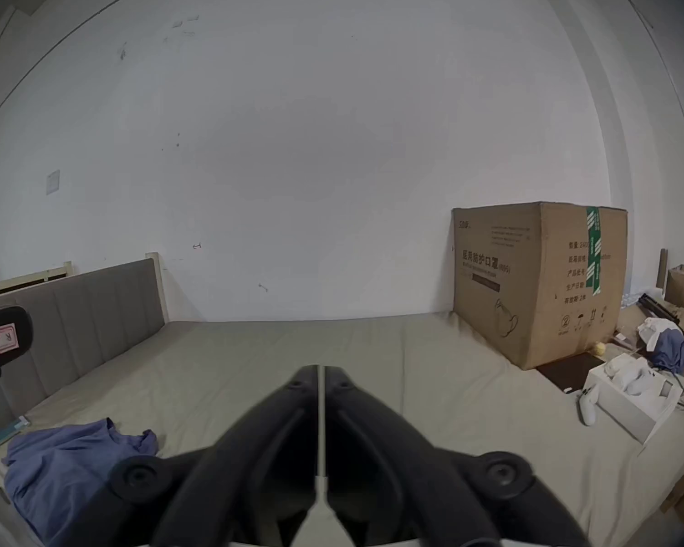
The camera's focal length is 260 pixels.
<question>Depth-wise, the spot at column 232, row 304 or the spot at column 464, row 432: which comes first?</question>
<answer>Looking at the spot at column 232, row 304 and the spot at column 464, row 432, what sits nearer the lens is the spot at column 464, row 432.</answer>
<question>Depth-wise, the spot at column 114, row 324 or the spot at column 456, row 108: which comes first?</question>
<answer>Looking at the spot at column 114, row 324 and the spot at column 456, row 108, what sits nearer the lens is the spot at column 114, row 324.</answer>
<question>What depth would a depth sensor at the camera report for the spot at column 340, row 274?</question>
<answer>The range from the camera to the spot at column 340, row 274 is 1189 millimeters.</answer>
<question>So how far away from us is the spot at column 272, row 208 in this picture?</question>
<answer>Seen from the camera, the spot at column 272, row 208 lies at a depth of 1122 millimeters.</answer>
<question>What depth would a depth sensor at the camera report for the spot at column 162, row 56?</question>
<answer>The spot at column 162, row 56 is at a depth of 895 millimeters.</answer>
<question>Tell me the distance between the spot at column 114, row 324 and the spot at column 340, row 274.</question>
<answer>A straight line from the spot at column 114, row 324 to the spot at column 340, row 274 would be 1031 millimeters long.</answer>
<question>How long would a straight line from the spot at column 456, row 108 to the spot at column 232, row 304 be?</question>
<answer>A string stretched from the spot at column 456, row 108 to the spot at column 232, row 304 would measure 1490 millimeters.</answer>
